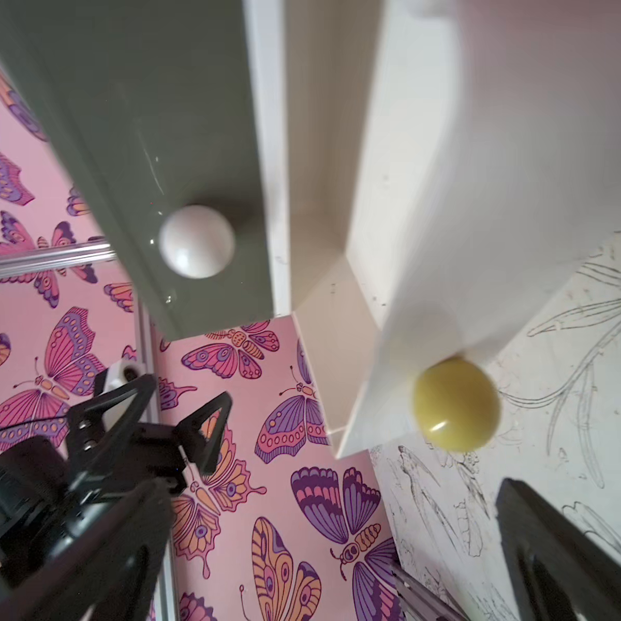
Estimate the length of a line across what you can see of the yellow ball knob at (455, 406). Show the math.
Real size ≈ 2.7 cm
Endpoints: (419, 429), (494, 384)
Size in pixels = √((494 − 419)² + (429 − 384)²) = 87 px
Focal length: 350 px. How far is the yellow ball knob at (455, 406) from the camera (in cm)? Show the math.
Depth = focal length × real size / size in pixels = 350 × 2.7 / 87 = 10.9 cm
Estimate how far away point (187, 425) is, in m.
0.381
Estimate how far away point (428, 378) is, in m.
0.112
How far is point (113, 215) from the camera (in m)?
0.141
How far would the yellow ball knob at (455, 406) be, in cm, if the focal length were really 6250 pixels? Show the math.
Depth = focal length × real size / size in pixels = 6250 × 2.7 / 87 = 194.0 cm
